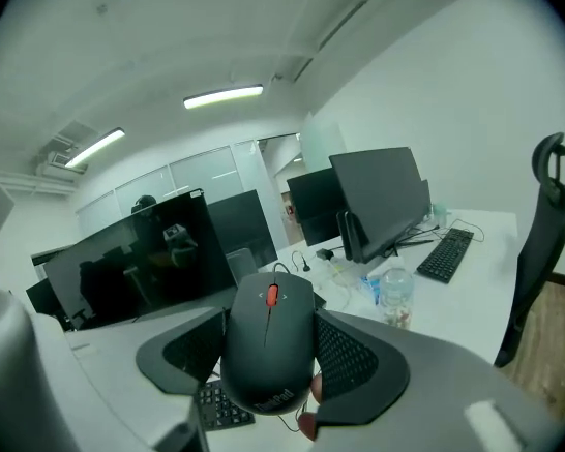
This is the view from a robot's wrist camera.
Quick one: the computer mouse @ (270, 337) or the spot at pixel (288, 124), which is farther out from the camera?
the spot at pixel (288, 124)
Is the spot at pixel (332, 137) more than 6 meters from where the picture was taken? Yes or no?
no
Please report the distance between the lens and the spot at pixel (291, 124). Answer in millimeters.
2895 millimeters
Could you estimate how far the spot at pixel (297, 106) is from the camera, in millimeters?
2895 millimeters
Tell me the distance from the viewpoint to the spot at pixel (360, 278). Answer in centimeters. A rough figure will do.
50 centimeters
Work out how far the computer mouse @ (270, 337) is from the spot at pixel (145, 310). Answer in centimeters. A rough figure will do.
43 centimeters
